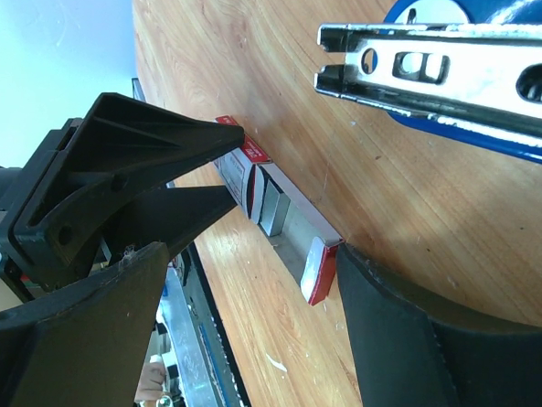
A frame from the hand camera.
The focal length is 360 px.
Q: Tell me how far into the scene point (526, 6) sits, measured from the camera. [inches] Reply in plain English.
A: The distance from the camera to point (526, 6) is 2.8 in.
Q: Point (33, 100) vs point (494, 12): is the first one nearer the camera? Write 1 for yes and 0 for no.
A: 0
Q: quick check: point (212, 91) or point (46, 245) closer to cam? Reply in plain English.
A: The nearer to the camera, of point (212, 91) and point (46, 245), is point (46, 245).
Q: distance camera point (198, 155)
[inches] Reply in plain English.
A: From the viewpoint of this photo, point (198, 155) is 7.3 in away.
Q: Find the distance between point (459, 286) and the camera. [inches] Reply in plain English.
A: As far as I can tell, point (459, 286) is 4.1 in from the camera.
